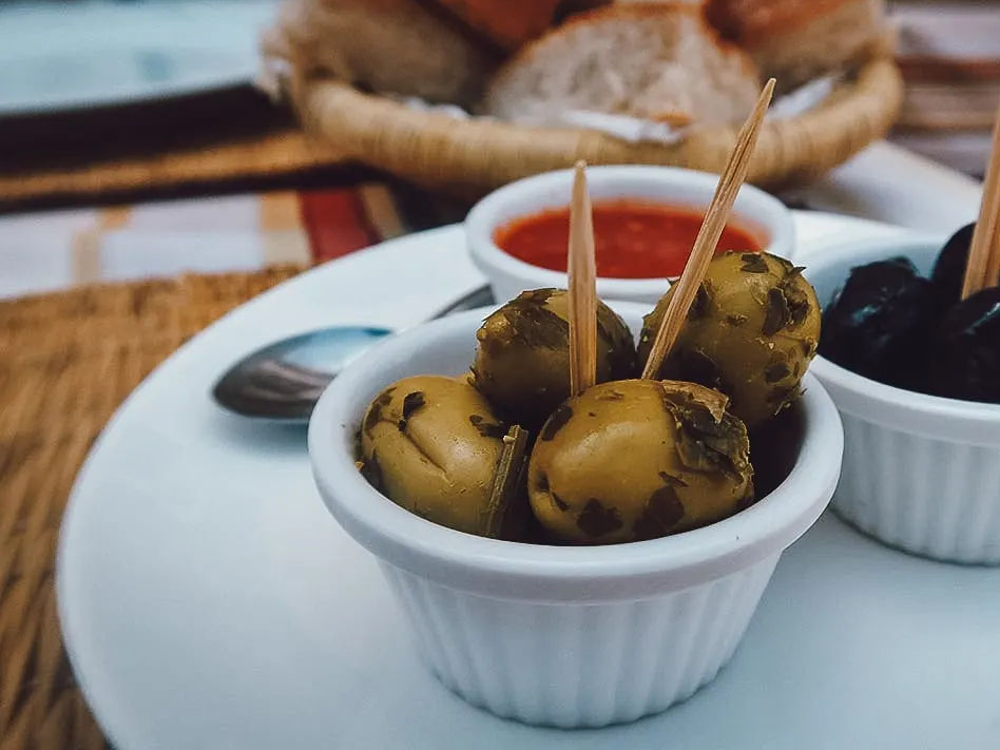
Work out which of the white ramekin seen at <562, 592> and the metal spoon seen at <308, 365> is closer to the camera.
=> The white ramekin.
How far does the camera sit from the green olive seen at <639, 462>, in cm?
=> 17.6 cm.
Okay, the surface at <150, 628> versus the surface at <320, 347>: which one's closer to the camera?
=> The surface at <150, 628>.
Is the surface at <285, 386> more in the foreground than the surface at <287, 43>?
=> Yes.
